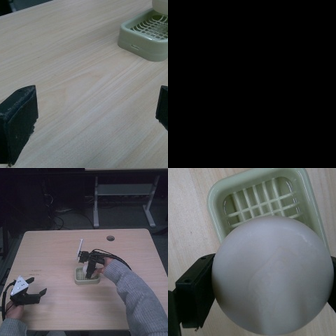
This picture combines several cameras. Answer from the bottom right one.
Q1. Is the green slatted tray near (265, 195) located more distant from the camera compared to the white ball near (271, 274)? Reply YES or NO.
A1. YES

Q2. Can you tell how far the spot at (320, 253) is from the camera? Measure in mm. Number only.
A2. 68

Q3. Please give distance of the spot at (331, 217) from the green slatted tray near (265, 195). Measure in mm. Number only.
A3. 74

Q4. Depth to the spot at (301, 206), please. Measure in mm. Number only.
A4. 130

Q5. Between the white ball near (271, 274) and the spot at (235, 282), what's the distance? Measure in mm. Number only.
A5. 17

Q6. How long would a straight line from the spot at (286, 238) to the spot at (301, 206) be? Measure in mm. Number only.
A6. 78

Q7. Depth estimate for the spot at (189, 274), please. Measure in mm. Number only.
A7. 71

